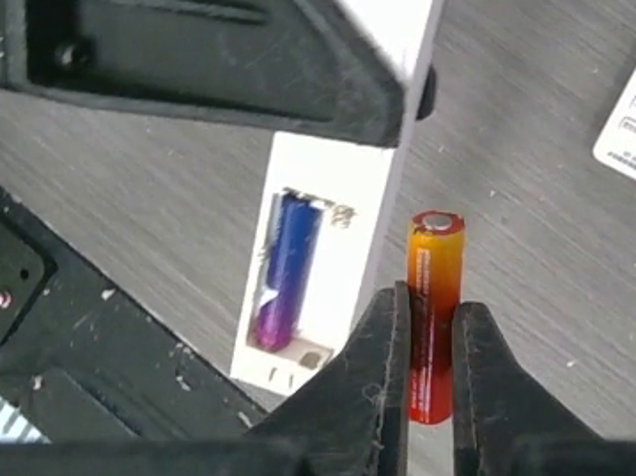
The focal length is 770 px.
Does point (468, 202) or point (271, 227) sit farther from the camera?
point (468, 202)
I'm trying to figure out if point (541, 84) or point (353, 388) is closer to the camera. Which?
point (353, 388)
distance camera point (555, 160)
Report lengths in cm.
36.6 centimetres
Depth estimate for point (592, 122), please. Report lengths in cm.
35.7 centimetres
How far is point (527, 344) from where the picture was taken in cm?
38.1 centimetres
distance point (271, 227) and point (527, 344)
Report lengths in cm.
22.6 centimetres
